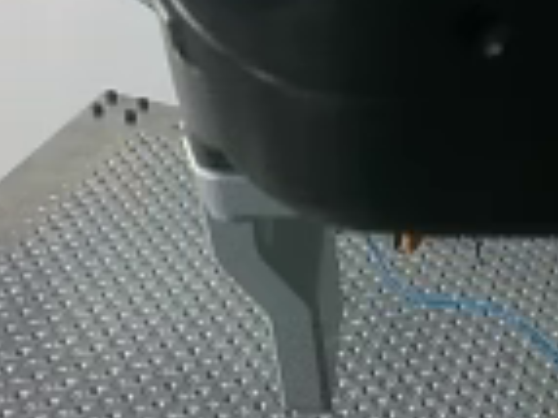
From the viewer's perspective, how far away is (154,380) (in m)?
0.78

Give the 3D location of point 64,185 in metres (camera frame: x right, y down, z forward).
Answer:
(-0.168, -0.017, 0.990)

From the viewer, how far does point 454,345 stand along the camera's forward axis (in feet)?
2.70

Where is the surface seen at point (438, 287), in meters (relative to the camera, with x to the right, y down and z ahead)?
(0.119, 0.058, 0.887)

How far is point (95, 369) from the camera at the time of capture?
30.88 inches

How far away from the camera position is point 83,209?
37.76 inches

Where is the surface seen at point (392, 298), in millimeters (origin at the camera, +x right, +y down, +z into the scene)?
(82, 65, 870)

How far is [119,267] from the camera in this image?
35.06 inches

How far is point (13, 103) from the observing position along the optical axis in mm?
1763

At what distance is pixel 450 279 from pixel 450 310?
0.146 feet

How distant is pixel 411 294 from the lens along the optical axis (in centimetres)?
87.8

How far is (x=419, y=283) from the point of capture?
0.89 meters

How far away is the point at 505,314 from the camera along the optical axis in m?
0.86
